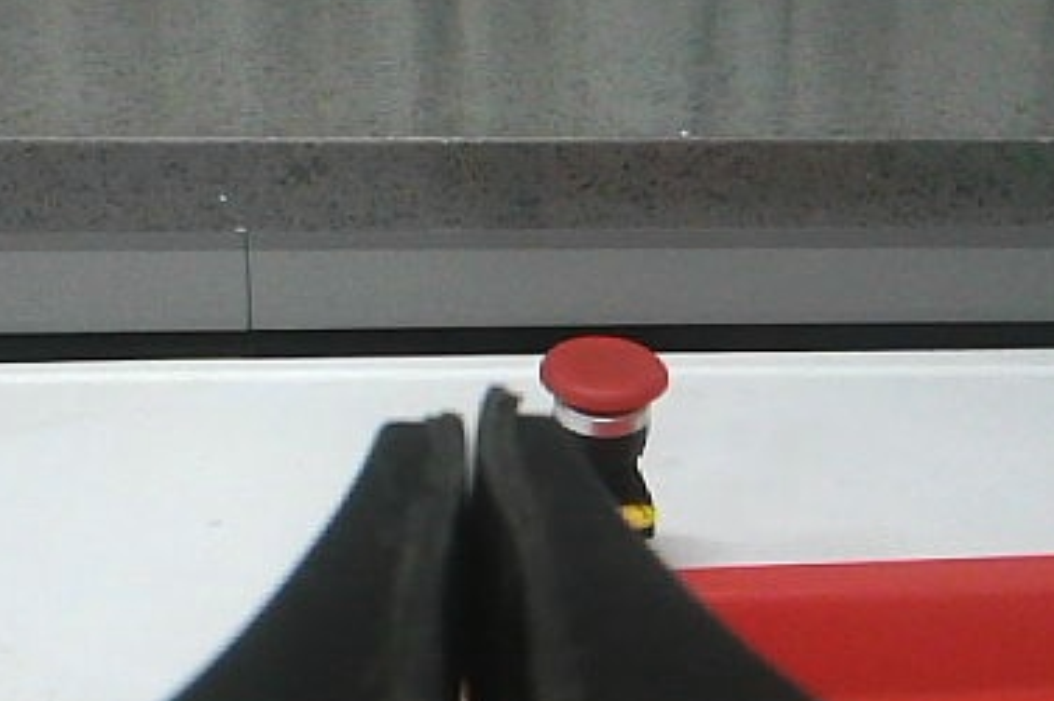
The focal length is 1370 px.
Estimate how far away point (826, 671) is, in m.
0.384
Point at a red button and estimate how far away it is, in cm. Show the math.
Pixel: (605, 375)
Endpoints: (540, 375), (666, 375)
Apparent size = 666 − 540 = 126 px
Real size ≈ 3.8 cm
Depth = focal length × real size ÷ apparent size = 1370 × 3.8 ÷ 126 = 41.3 cm
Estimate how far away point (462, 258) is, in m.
0.571
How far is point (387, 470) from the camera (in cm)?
11.1
